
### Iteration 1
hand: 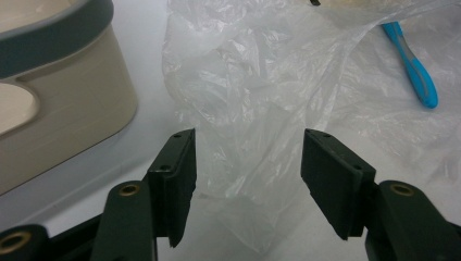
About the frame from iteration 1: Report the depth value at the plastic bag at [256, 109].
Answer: 182 mm

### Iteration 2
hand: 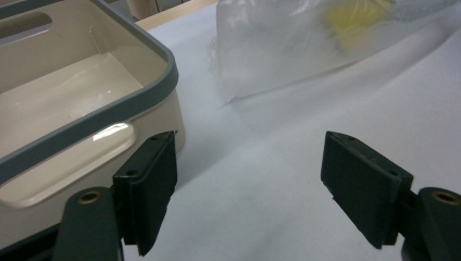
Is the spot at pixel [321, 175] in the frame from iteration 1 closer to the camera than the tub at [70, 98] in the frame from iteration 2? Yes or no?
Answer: yes
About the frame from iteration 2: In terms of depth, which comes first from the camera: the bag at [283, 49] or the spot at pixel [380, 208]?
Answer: the spot at pixel [380, 208]
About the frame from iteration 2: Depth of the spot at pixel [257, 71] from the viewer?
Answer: 304 mm
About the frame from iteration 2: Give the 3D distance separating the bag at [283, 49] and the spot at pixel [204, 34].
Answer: 137 mm
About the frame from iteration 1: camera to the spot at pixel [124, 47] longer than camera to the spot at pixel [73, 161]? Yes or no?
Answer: yes
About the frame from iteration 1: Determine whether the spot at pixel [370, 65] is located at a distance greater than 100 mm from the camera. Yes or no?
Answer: yes
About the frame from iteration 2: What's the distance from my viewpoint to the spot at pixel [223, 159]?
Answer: 224 mm
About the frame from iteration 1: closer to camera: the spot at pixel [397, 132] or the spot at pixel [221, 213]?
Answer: the spot at pixel [221, 213]
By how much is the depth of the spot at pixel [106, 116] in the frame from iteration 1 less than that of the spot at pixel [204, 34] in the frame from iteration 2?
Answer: 226 mm
